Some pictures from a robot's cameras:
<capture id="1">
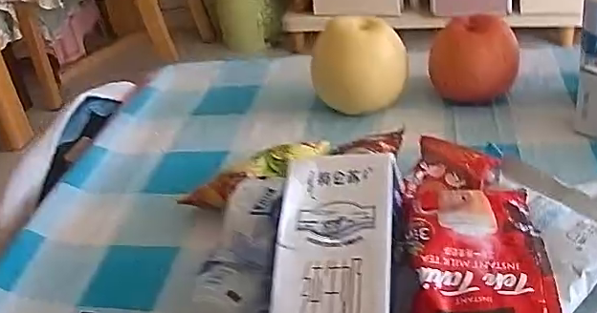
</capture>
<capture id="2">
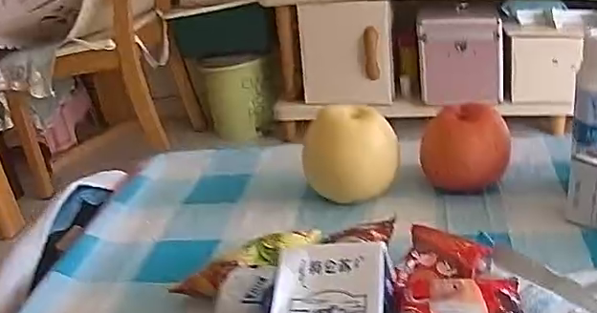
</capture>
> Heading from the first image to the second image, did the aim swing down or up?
up
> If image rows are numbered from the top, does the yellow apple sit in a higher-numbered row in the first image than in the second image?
no
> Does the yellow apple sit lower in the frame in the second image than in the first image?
yes
